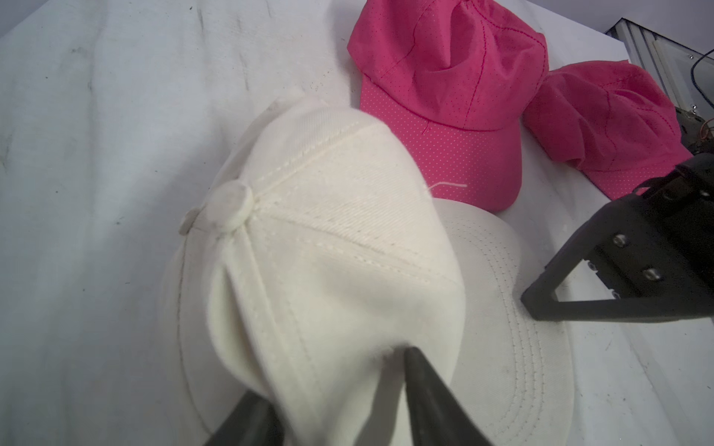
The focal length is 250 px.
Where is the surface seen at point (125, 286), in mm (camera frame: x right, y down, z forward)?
(-143, 40, 159)

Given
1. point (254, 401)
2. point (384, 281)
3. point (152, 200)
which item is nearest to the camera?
point (254, 401)

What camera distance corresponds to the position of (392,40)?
0.251 m

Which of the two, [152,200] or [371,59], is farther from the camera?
[371,59]

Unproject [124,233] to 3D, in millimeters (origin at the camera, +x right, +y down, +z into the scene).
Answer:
(-154, 9, 169)

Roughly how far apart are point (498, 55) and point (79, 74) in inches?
14.42

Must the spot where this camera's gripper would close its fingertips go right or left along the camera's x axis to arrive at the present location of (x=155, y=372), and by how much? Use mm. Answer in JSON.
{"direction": "left", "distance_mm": 115}

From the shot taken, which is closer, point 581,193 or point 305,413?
point 305,413

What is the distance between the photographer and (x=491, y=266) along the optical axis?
0.669 feet

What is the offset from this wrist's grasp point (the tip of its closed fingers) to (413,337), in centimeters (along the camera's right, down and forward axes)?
(2.4, -0.7, 0.2)

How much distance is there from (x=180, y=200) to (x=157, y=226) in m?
0.023

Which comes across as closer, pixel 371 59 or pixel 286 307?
pixel 286 307

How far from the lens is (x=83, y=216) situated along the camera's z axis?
168 millimetres

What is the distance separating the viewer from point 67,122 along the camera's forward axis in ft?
0.617

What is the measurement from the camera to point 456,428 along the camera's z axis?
0.060 m

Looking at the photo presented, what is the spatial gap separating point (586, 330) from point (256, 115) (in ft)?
1.114

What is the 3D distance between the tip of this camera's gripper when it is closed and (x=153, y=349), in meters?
0.133

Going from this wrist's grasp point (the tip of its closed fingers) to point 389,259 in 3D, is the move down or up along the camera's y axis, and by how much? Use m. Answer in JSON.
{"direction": "up", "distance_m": 0.037}

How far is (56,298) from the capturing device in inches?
5.87

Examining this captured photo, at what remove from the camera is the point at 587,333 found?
21.5 cm

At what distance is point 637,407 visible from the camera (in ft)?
0.657

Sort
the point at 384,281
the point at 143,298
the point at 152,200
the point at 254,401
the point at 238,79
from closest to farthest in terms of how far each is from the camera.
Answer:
the point at 254,401 → the point at 384,281 → the point at 143,298 → the point at 152,200 → the point at 238,79

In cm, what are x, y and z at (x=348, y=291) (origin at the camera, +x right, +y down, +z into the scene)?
(-0.1, 2.3, 8.6)

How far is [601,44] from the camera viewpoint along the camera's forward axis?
1.388ft

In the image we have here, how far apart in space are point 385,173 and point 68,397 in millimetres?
202

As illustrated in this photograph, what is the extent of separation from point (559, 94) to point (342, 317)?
340 mm

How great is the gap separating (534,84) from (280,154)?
28.4cm
